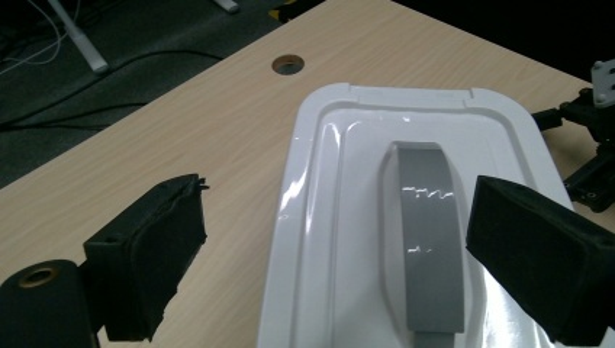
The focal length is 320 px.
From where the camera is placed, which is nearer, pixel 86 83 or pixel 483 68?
pixel 483 68

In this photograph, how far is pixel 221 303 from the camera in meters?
0.29

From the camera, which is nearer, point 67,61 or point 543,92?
point 543,92

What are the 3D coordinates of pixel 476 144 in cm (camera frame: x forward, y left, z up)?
(22.7, -12.2, 2.2)

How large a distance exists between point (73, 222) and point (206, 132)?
0.580 feet

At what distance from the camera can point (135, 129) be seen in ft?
1.36

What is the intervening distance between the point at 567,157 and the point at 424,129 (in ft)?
0.81

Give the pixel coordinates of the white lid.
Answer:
(348, 218)

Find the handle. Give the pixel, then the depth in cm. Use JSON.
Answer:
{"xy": [428, 239], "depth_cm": 15.3}

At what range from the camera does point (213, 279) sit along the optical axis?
0.30 metres

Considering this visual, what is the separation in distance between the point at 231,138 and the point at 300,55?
7.31 inches

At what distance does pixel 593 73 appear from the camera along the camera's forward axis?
0.27 meters

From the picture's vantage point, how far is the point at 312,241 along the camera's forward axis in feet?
0.63

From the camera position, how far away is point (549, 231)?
6.9 centimetres

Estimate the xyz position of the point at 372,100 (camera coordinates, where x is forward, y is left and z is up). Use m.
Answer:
(0.242, -0.049, 0.057)

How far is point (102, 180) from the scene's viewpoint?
37.0cm

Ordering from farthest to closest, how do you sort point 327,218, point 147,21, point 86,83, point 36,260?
point 147,21
point 86,83
point 36,260
point 327,218

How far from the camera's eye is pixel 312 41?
1.662 ft

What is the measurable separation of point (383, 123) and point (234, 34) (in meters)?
1.65
